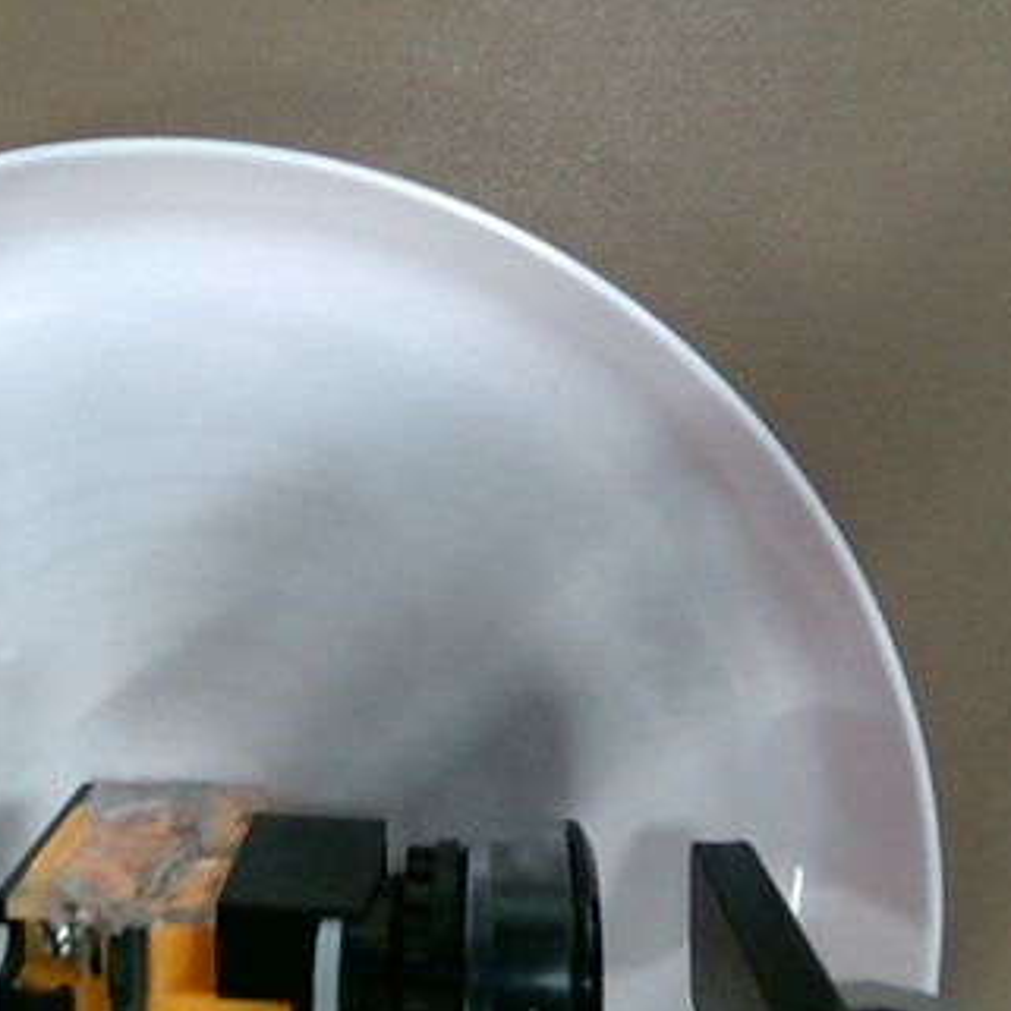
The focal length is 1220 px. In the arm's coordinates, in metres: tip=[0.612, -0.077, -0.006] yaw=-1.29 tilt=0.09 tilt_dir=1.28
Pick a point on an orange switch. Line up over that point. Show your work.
Orange switch: pixel (294, 968)
Going straight down, the gripper lands at: (329, 867)
Gap right in the image: about 0.001 m
Gap up in the image: about 0.002 m
Image right, in the arm's axes = (cos(yaw), sin(yaw)) = (cos(-1.29), sin(-1.29)) = (0.277, -0.961)
Image up, in the arm's axes = (-sin(yaw), cos(yaw)) = (0.961, 0.277)
Move = gap right * image right + gap up * image up = 0.001 * (0.277, -0.961) + 0.002 * (0.961, 0.277) = (0.002, 0.000) m
Goal = tip + move = (0.612, -0.077) + (0.002, 0.000) = (0.614, -0.077) m
Distance to move = sqrt(0.002^2 + 0.000^2) = 0.002 m
Already lined up (within 0.02 m)? 0.002 < 0.02, so yes
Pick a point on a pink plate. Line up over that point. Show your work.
Pink plate: pixel (338, 455)
Going straight down, the gripper lands at: (329, 867)
Gap right in the image: about 0.002 m
Gap up in the image: about 0.055 m
Image right, in the arm's axes = (cos(yaw), sin(yaw)) = (cos(-1.29), sin(-1.29)) = (0.277, -0.961)
Image up, in the arm's axes = (-sin(yaw), cos(yaw)) = (0.961, 0.277)
Move = gap right * image right + gap up * image up = 0.002 * (0.277, -0.961) + 0.055 * (0.961, 0.277) = (0.053, 0.013) m
Goal = tip + move = (0.612, -0.077) + (0.053, 0.013) = (0.665, -0.064) m
Distance to move = sqrt(0.053^2 + 0.013^2) = 0.055 m
Already lined up (within 0.02 m)? 0.055 >= 0.02, so no
